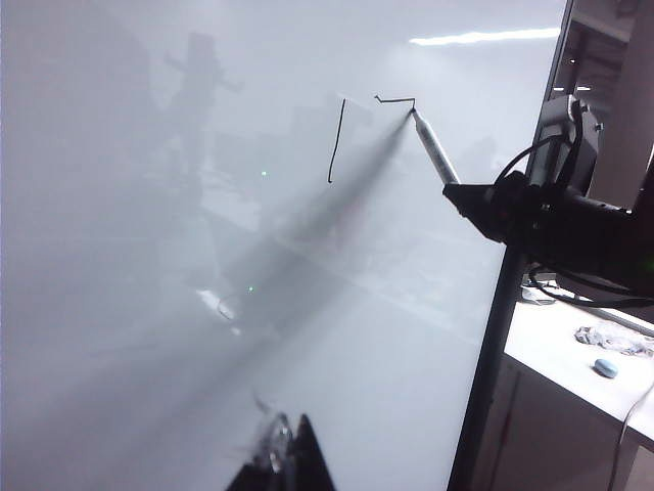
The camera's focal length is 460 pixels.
Prompt: Point (295,46) — depth? Reply in plain English.
Response: Point (295,46) sits 15.1 inches from the camera.

Prompt: Please report the distance between the lens and point (250,148). Reply in plain English.
Response: The camera is separated from point (250,148) by 15.6 inches.

Prompt: Need depth of point (541,30) from the camera. Reply in plain English.
Response: Looking through the camera, point (541,30) is about 22.4 inches away.

Prompt: At what distance from the camera does point (405,227) appear? Reply in plain English.
Response: In camera coordinates, point (405,227) has a depth of 21.1 inches.

Prompt: From this vantage point, how far off is point (314,308)? Reply in plain English.
Response: In camera coordinates, point (314,308) has a depth of 19.7 inches.

Prompt: Checking: how far is point (243,404) from my camera right now? Reply in plain English.
Response: The estimated depth of point (243,404) from the camera is 19.3 inches.

